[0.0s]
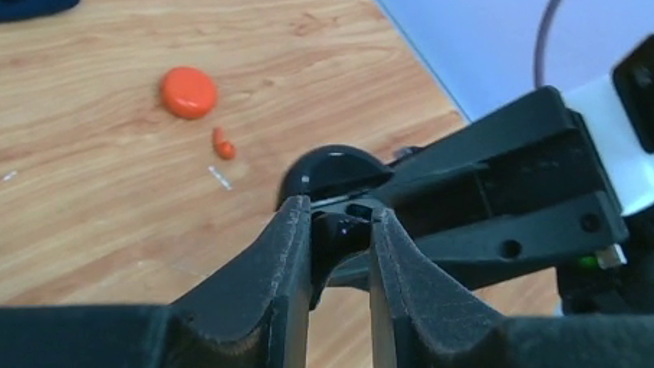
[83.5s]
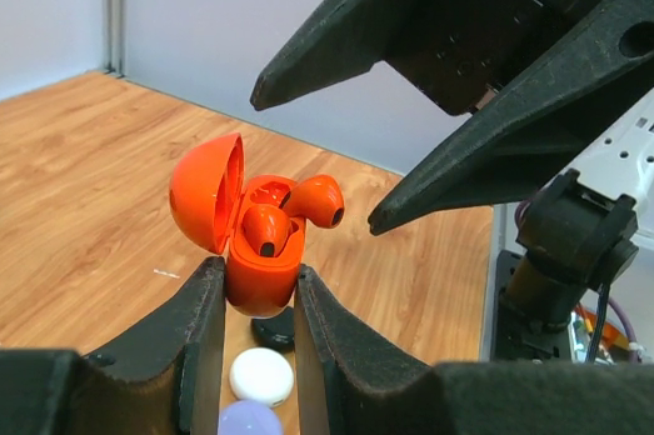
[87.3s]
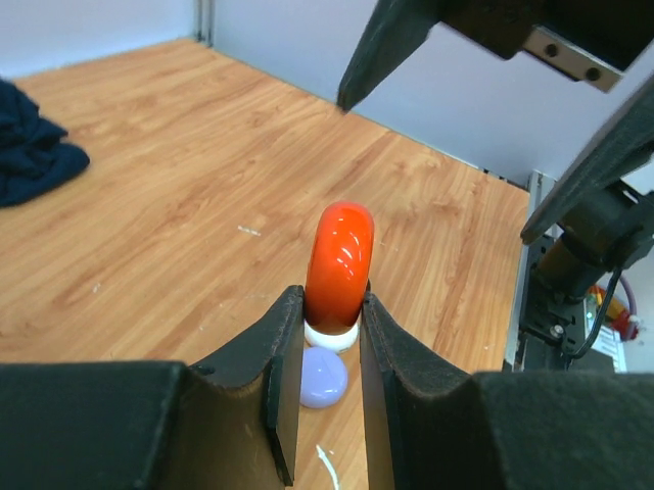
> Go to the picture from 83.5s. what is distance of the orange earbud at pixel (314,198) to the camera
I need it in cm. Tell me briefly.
13.3 centimeters, roughly.
